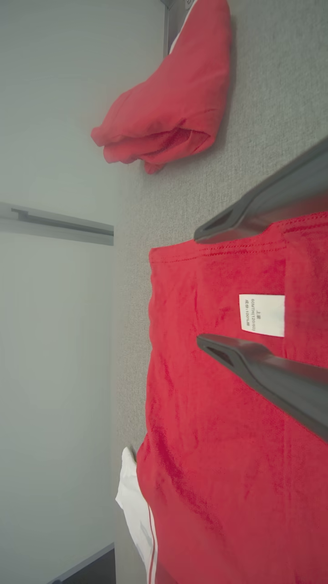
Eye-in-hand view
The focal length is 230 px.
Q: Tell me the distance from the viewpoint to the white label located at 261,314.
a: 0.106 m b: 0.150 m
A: b
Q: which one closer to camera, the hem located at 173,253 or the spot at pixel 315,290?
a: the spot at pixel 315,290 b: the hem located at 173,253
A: a
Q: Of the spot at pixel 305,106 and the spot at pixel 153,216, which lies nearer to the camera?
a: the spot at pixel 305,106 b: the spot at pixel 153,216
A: a
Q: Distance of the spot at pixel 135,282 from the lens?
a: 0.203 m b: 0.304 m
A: b
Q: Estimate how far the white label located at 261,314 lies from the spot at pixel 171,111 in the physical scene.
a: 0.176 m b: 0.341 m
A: a
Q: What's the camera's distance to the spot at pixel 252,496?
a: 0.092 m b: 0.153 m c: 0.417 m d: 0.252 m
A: b
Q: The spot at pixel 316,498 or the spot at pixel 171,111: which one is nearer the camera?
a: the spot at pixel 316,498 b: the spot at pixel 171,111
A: a
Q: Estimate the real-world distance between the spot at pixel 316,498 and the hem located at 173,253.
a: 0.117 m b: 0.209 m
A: b
